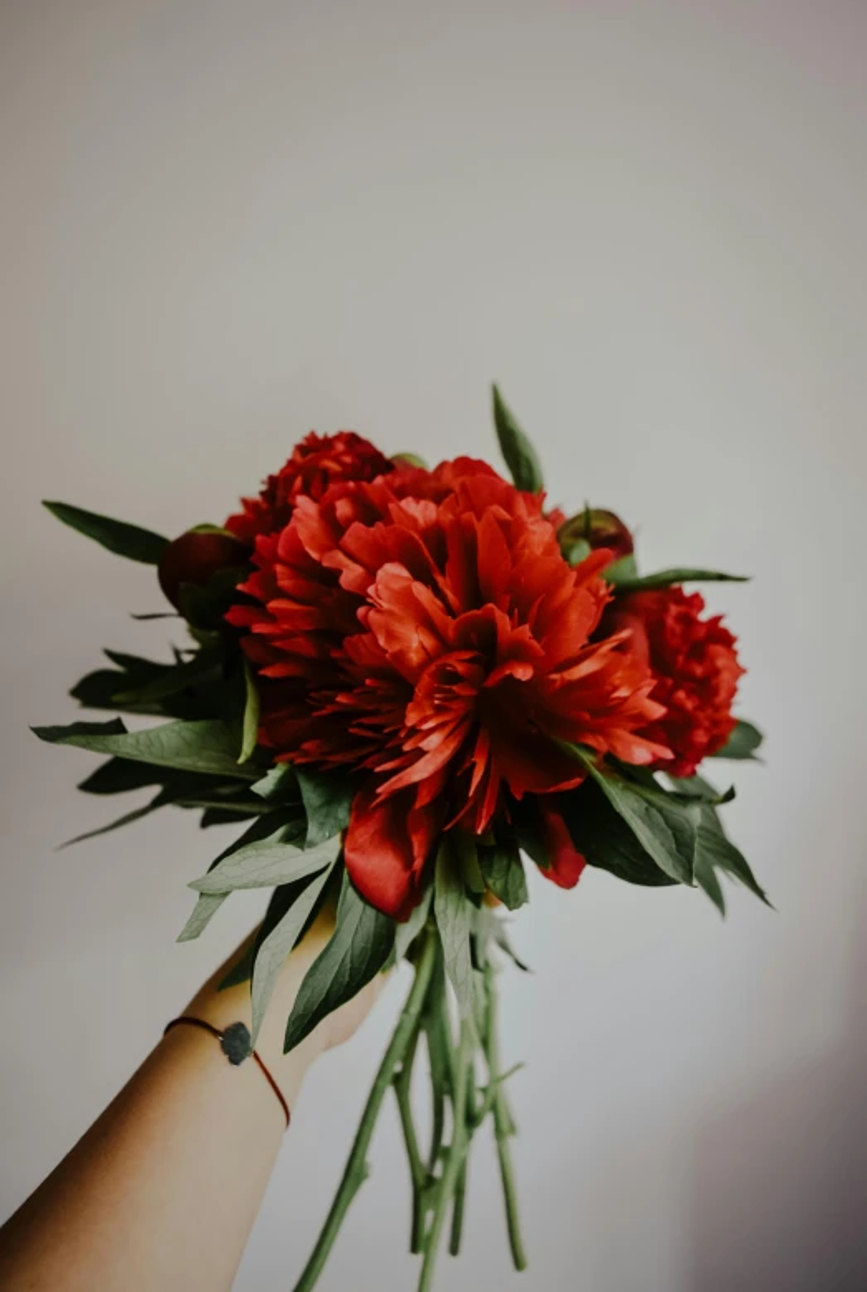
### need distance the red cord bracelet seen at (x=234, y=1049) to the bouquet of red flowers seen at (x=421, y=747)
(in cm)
about 15.3cm

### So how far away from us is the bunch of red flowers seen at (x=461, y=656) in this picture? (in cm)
about 40.2cm

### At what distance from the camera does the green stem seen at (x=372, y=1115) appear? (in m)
about 0.490m

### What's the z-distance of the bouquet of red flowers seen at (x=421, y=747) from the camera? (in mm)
about 396mm

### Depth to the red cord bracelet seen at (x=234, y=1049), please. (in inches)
about 17.6in

